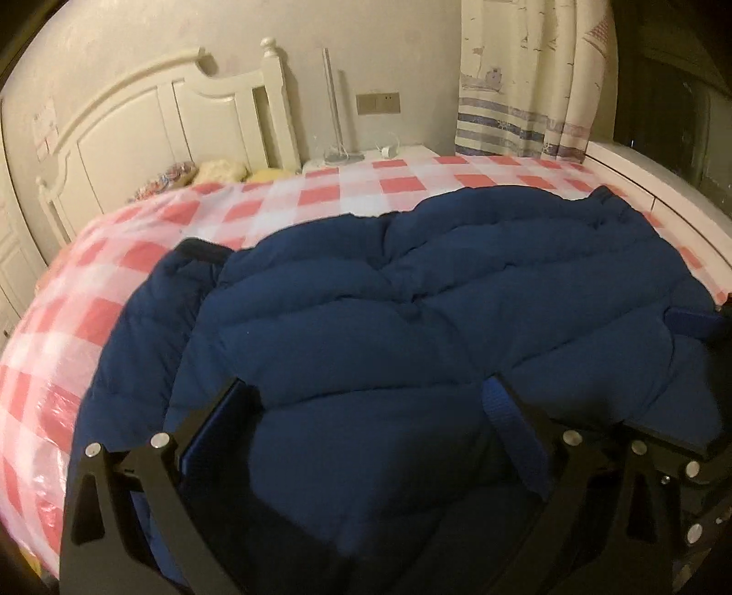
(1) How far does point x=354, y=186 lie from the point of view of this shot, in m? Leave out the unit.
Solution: 0.37
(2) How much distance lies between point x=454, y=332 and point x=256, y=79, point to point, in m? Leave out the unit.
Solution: 1.12
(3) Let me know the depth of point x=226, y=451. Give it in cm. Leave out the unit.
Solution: 8
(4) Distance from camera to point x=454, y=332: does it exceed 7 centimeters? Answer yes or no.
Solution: Yes
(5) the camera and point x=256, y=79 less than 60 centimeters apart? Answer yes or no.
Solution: No
